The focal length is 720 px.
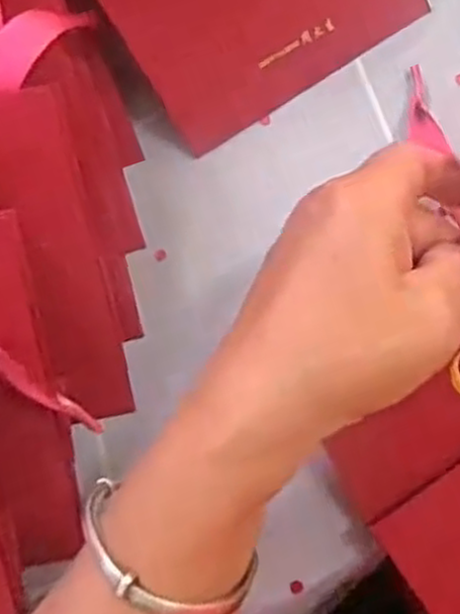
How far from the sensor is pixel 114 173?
320mm

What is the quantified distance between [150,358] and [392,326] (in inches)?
5.47

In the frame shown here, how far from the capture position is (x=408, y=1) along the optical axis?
1.072ft

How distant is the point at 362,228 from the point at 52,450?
159mm

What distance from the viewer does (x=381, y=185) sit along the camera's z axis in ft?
0.762

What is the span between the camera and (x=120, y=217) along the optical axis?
12.66 inches

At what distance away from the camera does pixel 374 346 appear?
219 mm

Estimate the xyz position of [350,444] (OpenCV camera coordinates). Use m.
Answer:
(0.047, 0.050, 0.283)

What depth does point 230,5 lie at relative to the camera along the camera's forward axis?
1.019 ft

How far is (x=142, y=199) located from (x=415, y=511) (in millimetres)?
176

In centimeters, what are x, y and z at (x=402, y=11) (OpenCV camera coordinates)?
(8.4, -14.4, 32.6)

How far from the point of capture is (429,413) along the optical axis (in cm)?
28.1

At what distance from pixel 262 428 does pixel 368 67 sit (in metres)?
0.200

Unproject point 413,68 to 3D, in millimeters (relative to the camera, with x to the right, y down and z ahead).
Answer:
(87, -114, 324)

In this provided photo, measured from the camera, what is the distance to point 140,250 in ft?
1.089

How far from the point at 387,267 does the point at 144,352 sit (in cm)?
14.0

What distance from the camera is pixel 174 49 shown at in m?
0.314
